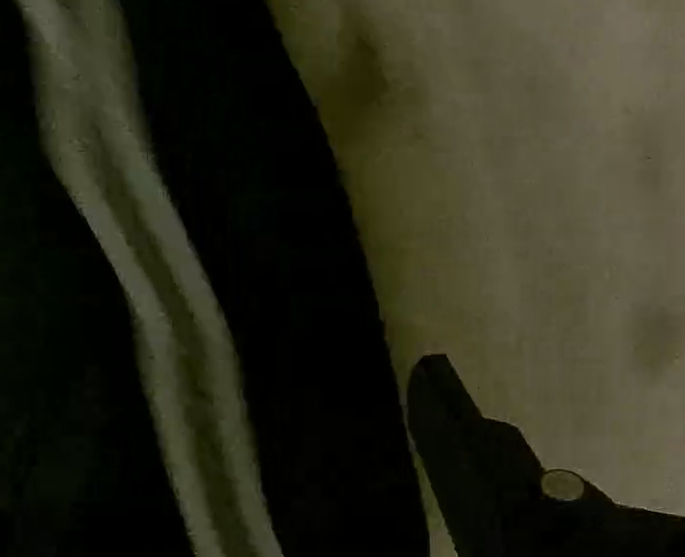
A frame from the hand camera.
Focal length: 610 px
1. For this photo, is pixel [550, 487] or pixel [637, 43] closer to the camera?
Pixel [550, 487], it seems.
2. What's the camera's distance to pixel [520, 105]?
Pixel [520, 105] sits about 119 mm away.
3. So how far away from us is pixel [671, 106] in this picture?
Its depth is about 106 mm.
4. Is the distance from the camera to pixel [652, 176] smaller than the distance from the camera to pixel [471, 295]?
yes
